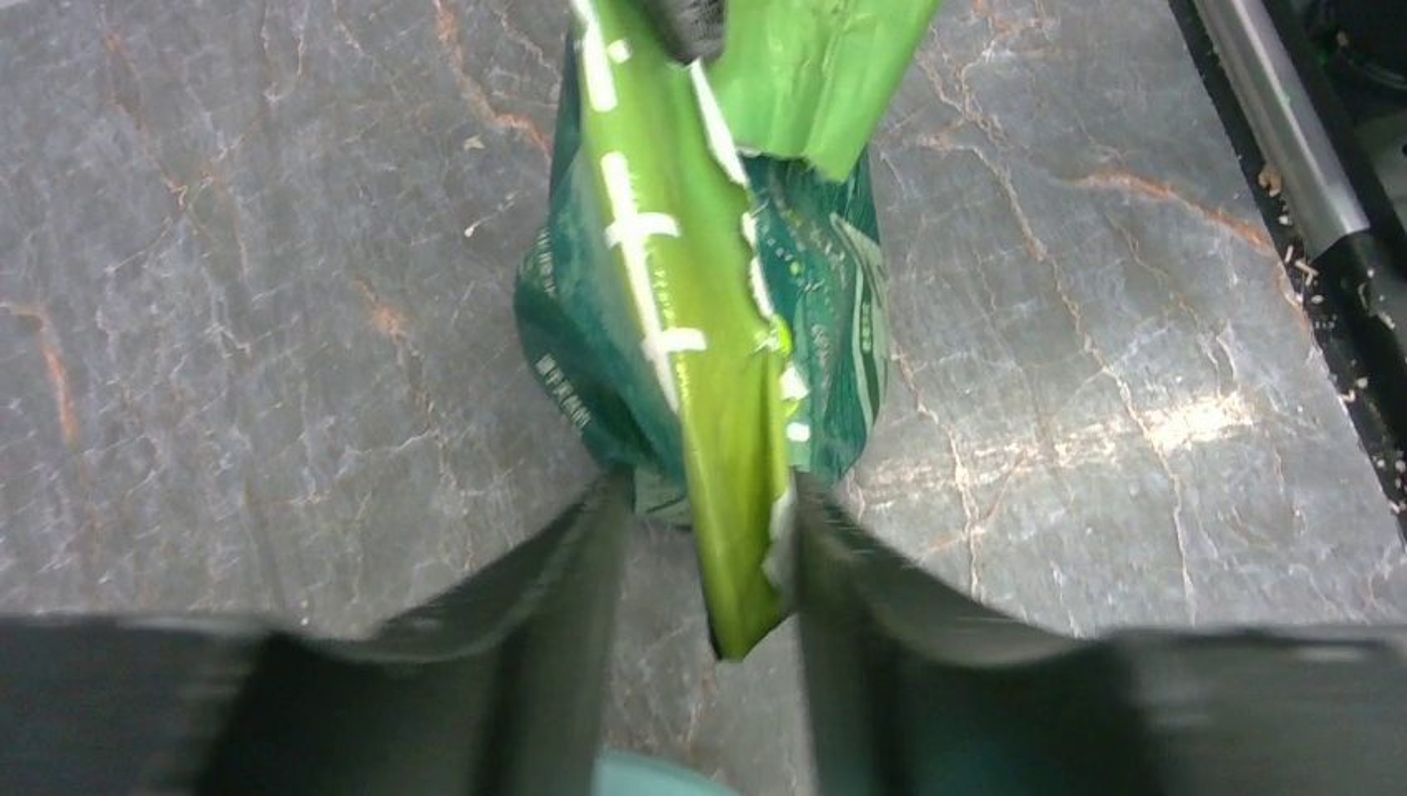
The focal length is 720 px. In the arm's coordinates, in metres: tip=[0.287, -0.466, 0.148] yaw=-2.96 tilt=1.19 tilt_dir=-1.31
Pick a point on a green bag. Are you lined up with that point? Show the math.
Green bag: at (701, 307)
Spot straight below the gripper: (784, 550)
Gap right in the picture ≈ 0.007 m, after correcting for the viewing angle (in raw pixels, the point is left of the landing spot)
Gap up in the picture ≈ 0.024 m
Picture right, in the arm's axes = (cos(yaw), sin(yaw)) = (cos(-2.96), sin(-2.96)) = (-0.984, -0.181)
Picture up, in the arm's axes = (-sin(yaw), cos(yaw)) = (0.181, -0.984)
Move = gap right · picture right + gap up · picture up = 0.007 · (-0.984, -0.181) + 0.024 · (0.181, -0.984) = (-0.003, -0.025) m
New position = tip + move = (0.287, -0.466) + (-0.003, -0.025) = (0.284, -0.491) m
Length of the move = √((-0.003)² + (-0.025)²) = 0.025 m
Lined up (within 0.02 m)? 0.025 ≥ 0.02, so no
